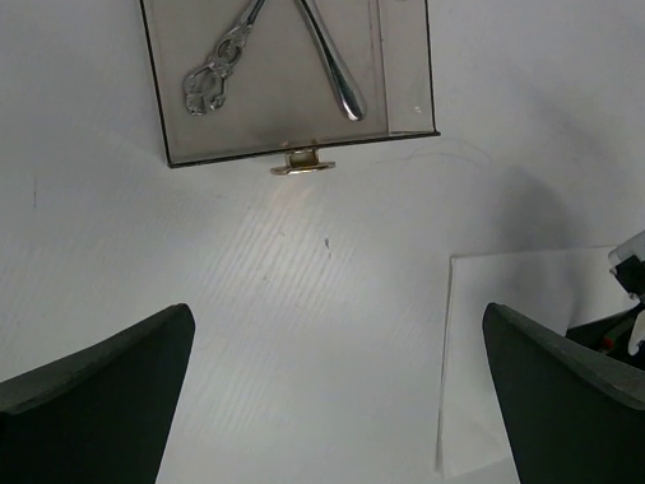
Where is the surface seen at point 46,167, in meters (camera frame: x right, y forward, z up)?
(-0.159, 0.293, 0.043)

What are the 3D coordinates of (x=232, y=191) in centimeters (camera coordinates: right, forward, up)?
(-5.8, 33.0, 3.3)

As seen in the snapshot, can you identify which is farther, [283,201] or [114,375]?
[283,201]

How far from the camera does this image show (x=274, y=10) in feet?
1.04

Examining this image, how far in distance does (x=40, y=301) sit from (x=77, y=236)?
1.78 inches

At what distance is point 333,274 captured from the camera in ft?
1.20

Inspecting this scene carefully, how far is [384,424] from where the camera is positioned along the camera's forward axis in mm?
404

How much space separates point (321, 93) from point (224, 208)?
0.10m

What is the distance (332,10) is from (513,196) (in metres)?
0.20

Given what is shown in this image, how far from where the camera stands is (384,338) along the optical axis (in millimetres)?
389

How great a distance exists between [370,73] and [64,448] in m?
0.31

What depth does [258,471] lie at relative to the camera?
14.75 inches

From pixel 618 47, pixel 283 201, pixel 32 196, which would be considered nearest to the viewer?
pixel 32 196

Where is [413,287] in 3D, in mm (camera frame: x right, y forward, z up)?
(72, 389, -35)

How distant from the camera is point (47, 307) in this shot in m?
0.31

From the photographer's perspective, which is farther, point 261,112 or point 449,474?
point 449,474

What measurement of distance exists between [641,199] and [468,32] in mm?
240

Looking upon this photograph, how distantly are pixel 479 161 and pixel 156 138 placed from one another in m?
0.24

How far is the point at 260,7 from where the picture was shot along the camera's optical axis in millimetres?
314

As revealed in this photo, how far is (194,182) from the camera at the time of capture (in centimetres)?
32.1

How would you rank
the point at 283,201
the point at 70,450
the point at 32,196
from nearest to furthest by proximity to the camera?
the point at 70,450, the point at 32,196, the point at 283,201

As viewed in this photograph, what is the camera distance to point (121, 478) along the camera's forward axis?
104mm

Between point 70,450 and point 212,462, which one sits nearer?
point 70,450
